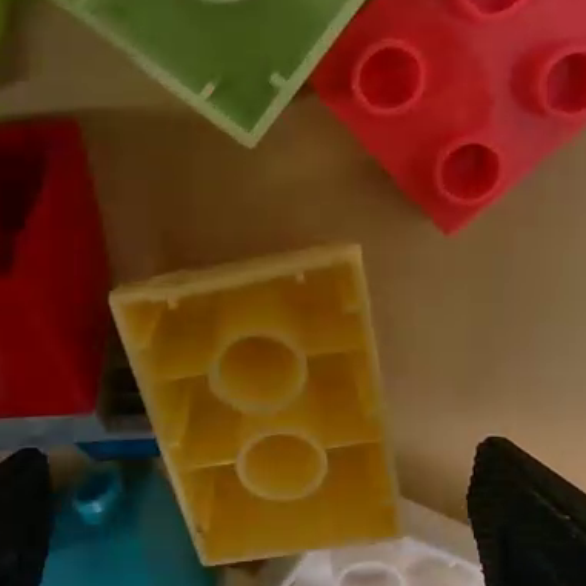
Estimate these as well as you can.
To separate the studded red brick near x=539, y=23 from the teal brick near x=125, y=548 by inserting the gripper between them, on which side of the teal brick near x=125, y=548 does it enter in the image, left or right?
right
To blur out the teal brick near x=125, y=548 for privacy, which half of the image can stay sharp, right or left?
right
